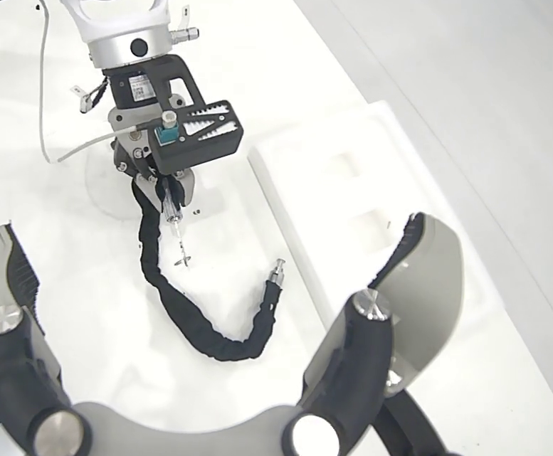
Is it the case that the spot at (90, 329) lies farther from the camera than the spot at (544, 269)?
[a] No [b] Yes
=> [a] No
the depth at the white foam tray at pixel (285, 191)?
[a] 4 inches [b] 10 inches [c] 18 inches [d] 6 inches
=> [c] 18 inches
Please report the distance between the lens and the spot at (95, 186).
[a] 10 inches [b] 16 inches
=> [b] 16 inches
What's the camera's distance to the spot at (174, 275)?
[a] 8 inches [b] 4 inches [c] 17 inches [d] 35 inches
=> [c] 17 inches
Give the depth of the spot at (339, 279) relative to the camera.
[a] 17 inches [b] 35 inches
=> [a] 17 inches
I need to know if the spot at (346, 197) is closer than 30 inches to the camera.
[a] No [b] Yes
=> [b] Yes
